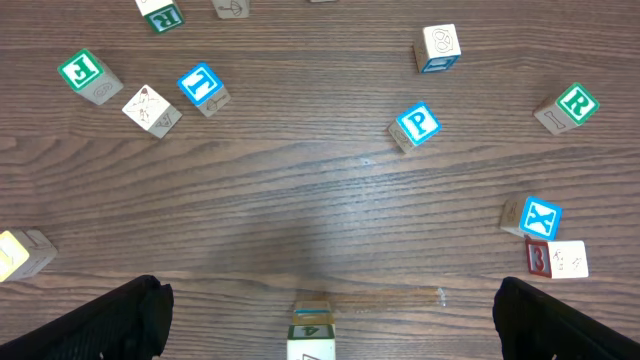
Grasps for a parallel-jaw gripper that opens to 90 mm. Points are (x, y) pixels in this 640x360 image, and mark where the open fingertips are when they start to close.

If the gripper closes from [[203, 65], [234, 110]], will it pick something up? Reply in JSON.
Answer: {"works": true}

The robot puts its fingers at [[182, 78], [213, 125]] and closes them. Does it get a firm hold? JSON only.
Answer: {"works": true}

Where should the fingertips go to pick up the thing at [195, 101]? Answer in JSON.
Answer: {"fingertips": [[193, 64], [226, 125]]}

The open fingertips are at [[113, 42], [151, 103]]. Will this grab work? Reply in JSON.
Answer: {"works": false, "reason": "slips"}

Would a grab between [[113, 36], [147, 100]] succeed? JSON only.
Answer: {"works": false, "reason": "slips"}

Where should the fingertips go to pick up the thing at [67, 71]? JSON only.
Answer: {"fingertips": [[75, 99], [123, 64]]}

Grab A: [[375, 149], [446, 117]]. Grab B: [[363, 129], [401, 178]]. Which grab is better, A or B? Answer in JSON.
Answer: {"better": "A", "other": "misses"}

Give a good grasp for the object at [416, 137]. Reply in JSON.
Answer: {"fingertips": [[381, 149], [439, 112]]}

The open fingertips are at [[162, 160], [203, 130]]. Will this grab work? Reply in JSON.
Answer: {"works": false, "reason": "misses"}

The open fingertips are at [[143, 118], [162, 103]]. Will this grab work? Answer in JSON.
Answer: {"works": false, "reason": "too_narrow"}

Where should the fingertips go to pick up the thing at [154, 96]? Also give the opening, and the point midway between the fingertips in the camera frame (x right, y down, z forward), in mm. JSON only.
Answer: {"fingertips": [[133, 126], [172, 95]], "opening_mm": 45, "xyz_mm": [-154, -65, 297]}

